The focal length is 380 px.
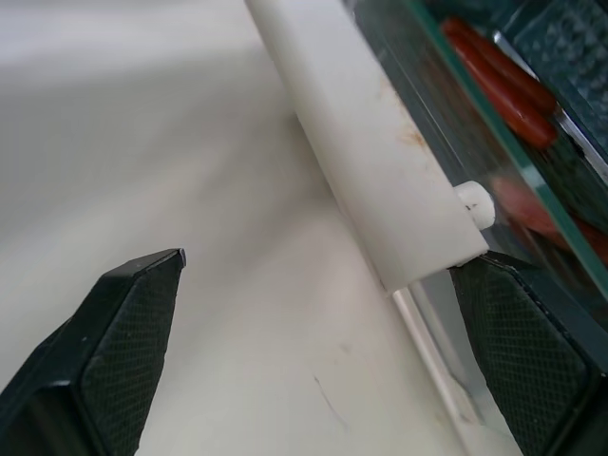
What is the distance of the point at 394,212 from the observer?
0.084 m

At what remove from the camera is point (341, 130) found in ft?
0.298

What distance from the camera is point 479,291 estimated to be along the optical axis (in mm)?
82

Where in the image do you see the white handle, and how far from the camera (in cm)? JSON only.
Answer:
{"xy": [367, 151], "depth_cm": 8.8}

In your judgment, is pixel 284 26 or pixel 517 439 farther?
pixel 284 26

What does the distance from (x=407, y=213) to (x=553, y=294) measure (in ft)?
0.103

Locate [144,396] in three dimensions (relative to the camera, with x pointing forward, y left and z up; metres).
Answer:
(0.074, 0.031, -0.034)

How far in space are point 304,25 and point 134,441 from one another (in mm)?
110

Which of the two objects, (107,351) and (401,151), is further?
(401,151)

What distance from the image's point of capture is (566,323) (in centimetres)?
6.1

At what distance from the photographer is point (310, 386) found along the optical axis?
0.660 feet

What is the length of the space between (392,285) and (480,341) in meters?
0.022

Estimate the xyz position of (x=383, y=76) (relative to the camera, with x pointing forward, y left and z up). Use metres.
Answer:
(0.096, -0.022, 0.039)

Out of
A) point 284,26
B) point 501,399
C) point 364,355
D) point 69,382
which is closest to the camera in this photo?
point 69,382

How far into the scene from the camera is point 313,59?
4.06 inches

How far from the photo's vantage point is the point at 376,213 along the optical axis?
0.283 feet

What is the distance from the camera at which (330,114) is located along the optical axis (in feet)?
0.305
